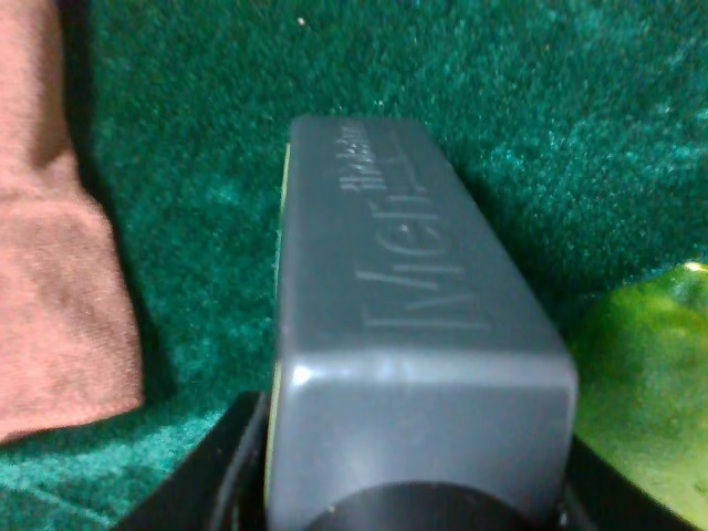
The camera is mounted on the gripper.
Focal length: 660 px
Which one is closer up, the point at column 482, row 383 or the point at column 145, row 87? The point at column 482, row 383.
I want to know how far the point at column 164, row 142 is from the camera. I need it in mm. 211 millimeters.
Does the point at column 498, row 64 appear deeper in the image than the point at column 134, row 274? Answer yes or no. No.
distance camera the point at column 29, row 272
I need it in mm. 209 millimeters.
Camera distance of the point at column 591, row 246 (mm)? 209 millimeters.
